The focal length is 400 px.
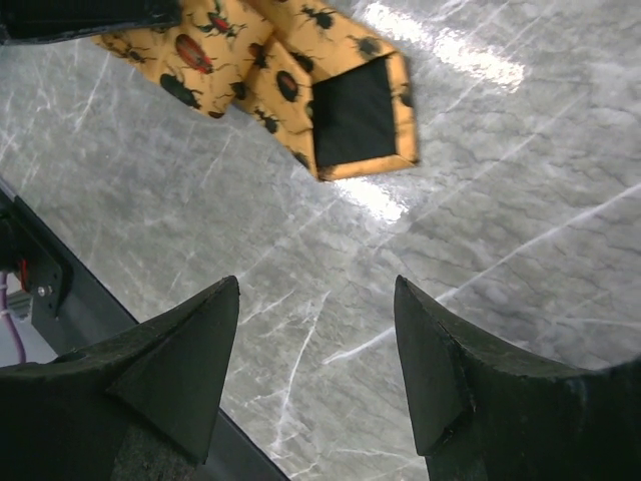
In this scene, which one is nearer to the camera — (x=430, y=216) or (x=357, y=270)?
(x=430, y=216)

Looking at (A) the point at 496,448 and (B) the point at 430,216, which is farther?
(B) the point at 430,216

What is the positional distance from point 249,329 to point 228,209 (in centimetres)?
8.5

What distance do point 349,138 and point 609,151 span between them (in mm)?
117

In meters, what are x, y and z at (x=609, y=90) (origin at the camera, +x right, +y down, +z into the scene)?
(0.112, -0.059, 0.156)

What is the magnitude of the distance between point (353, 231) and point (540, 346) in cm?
10.9

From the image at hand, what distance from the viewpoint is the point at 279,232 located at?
0.250 meters

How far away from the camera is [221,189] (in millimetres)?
269

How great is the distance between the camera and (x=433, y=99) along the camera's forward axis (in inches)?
7.47

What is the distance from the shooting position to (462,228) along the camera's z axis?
7.62 inches

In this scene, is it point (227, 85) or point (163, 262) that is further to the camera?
point (163, 262)

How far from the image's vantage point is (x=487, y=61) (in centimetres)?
17.5

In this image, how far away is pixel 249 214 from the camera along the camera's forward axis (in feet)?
0.853

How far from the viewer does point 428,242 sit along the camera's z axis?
8.01 inches

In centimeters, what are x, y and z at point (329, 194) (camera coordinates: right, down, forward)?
(0.1, -2.5, 22.8)

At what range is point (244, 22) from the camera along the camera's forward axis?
0.199m

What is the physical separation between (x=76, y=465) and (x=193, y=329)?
0.140 ft
